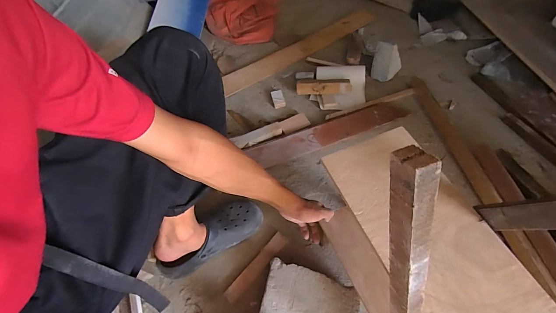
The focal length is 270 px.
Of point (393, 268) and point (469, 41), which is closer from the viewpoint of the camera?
point (393, 268)

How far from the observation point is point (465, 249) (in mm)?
353

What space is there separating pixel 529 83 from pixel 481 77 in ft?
0.50

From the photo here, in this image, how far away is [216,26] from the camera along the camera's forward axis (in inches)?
47.18

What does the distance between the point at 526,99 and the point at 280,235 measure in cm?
94.9

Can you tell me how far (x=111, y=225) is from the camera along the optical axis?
0.40 meters

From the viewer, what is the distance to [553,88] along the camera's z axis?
0.93 metres

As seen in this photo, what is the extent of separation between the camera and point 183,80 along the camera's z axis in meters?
0.38

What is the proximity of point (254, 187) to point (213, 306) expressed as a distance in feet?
1.17

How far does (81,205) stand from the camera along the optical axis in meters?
0.38

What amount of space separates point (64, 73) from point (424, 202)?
12.64 inches

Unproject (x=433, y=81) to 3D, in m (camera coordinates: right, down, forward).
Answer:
(0.580, -0.281, 1.027)

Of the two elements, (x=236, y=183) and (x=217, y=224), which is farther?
(x=217, y=224)

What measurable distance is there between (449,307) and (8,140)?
0.48 meters

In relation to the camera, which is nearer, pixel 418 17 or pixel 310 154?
pixel 310 154

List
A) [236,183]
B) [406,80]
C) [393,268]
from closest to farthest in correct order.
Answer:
1. [393,268]
2. [236,183]
3. [406,80]

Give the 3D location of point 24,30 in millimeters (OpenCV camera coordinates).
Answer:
(-196, -98, 213)

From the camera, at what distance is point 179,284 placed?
672 mm

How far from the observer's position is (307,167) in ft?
2.75

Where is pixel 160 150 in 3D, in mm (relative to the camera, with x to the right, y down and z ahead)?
(-147, -8, 342)

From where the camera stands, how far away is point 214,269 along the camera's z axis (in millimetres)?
698

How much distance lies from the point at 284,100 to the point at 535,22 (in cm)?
104.5

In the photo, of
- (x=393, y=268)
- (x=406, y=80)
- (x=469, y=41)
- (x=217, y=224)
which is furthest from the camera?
(x=469, y=41)
